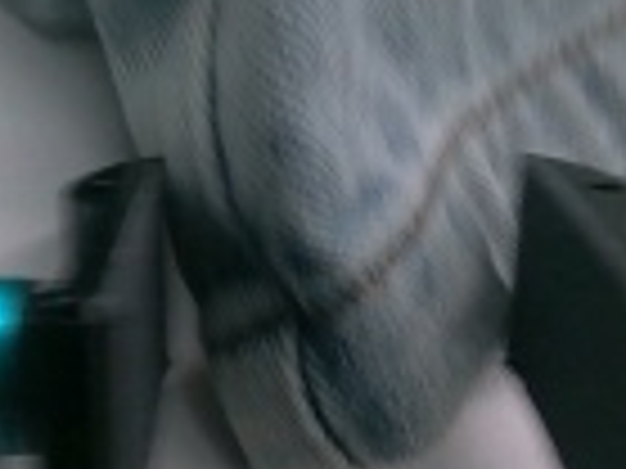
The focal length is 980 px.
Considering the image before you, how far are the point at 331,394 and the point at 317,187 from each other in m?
0.02

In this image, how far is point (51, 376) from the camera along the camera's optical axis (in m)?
0.08

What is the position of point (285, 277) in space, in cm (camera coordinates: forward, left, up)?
(9.5, 0.3, -0.4)

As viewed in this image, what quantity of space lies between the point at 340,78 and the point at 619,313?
35 millimetres

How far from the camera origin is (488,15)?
13.1cm

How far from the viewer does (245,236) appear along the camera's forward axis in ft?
0.32

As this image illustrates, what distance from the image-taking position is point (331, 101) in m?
0.10

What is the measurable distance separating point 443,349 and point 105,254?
39 millimetres

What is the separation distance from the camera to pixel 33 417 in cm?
7.7

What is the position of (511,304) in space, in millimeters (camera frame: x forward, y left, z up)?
(108, -21, -8)

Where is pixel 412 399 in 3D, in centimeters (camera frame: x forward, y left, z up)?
(9.8, -1.0, -1.6)

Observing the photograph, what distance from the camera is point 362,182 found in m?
0.10

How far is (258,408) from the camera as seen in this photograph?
0.310 feet

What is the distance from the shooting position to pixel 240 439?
0.10 m

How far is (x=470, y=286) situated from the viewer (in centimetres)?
10.8

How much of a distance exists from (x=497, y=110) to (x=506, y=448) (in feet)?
0.14
